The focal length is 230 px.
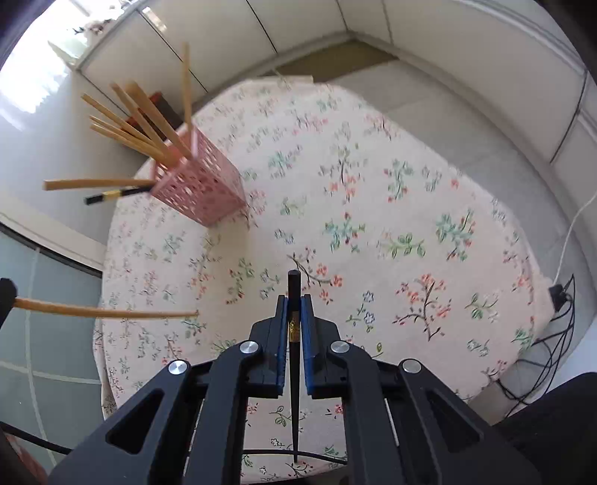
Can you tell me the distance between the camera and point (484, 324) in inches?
5.53

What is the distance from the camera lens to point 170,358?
9.61 inches

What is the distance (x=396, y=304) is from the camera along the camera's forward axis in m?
0.180

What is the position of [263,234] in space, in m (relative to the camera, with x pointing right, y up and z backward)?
(-0.035, 0.014, -0.256)

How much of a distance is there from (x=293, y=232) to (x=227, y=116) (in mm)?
309

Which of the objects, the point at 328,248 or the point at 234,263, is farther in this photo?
the point at 234,263

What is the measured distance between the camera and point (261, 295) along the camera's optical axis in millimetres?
230

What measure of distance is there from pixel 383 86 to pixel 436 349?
84.8 centimetres

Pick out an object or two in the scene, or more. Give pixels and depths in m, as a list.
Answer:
- black chopstick [293, 291]: 0.119 m

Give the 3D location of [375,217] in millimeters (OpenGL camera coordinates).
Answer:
(79, 29, -215)

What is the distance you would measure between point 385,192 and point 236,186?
0.580ft

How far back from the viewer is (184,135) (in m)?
0.231

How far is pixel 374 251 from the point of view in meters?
0.204

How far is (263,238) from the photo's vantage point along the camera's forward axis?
0.832 ft

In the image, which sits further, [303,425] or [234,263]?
[234,263]

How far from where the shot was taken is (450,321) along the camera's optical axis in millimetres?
156

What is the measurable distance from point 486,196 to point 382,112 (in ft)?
1.769

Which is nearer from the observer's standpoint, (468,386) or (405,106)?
(468,386)
